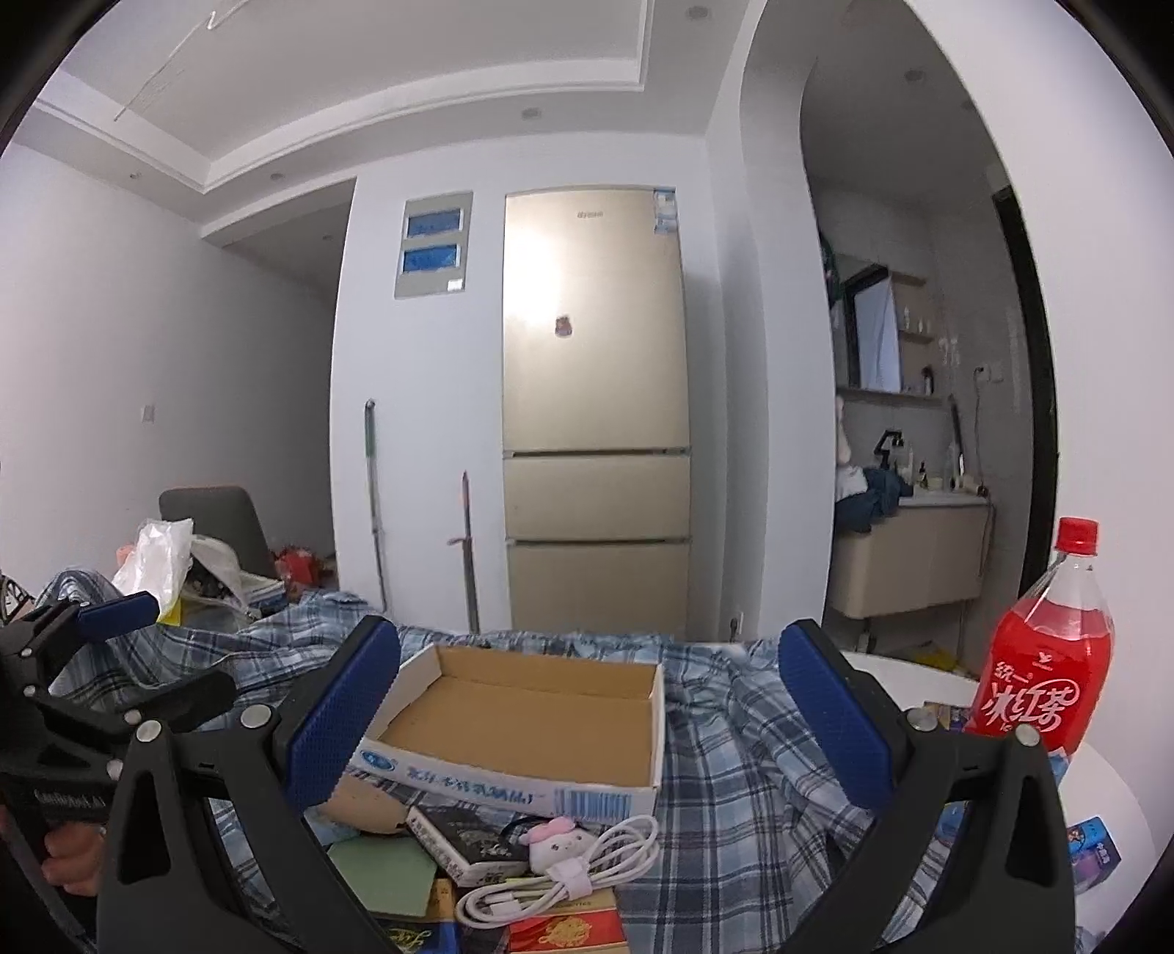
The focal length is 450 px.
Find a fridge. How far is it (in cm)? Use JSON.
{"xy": [593, 296], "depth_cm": 118.3}
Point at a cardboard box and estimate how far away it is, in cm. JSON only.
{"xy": [548, 737], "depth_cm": 34.6}
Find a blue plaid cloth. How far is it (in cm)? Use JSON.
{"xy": [752, 803], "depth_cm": 24.2}
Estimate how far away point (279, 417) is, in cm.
278.2
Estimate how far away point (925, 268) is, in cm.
155.1
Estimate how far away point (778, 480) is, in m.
1.287
